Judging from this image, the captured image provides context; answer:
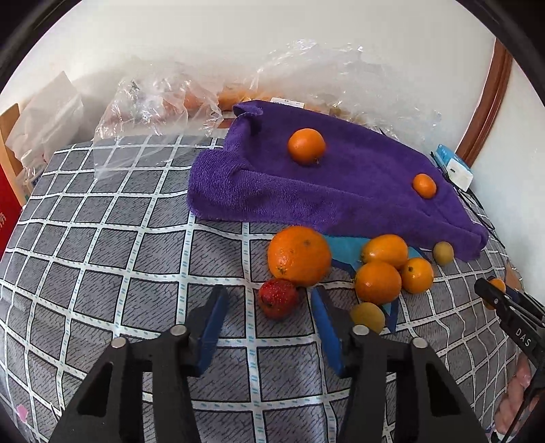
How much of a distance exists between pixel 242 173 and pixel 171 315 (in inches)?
4.07

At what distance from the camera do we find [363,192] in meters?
0.214

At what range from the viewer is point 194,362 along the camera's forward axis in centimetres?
6.0

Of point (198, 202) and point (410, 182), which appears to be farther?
point (410, 182)

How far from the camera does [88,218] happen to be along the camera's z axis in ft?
0.443

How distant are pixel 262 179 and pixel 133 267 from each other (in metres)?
0.109

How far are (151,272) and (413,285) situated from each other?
0.195 meters

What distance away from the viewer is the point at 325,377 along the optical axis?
0.099 meters

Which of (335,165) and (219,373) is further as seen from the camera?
(335,165)

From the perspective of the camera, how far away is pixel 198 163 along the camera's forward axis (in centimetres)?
13.7

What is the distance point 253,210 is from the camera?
156 millimetres

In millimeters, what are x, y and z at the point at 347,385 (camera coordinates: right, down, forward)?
(48, 90, 97)

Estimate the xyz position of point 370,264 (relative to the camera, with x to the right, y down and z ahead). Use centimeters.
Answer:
(7.1, 1.9, 13.5)

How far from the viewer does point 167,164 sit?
19.0cm

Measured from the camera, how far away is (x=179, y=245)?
135mm

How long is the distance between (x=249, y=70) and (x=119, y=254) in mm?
361

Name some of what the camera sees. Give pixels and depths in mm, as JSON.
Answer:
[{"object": "checked bedcover", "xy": [102, 256], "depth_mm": 119}, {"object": "red fruit", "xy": [278, 298], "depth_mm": 112}, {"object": "purple towel", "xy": [341, 191], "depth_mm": 150}]

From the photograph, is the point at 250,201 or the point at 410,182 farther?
the point at 410,182
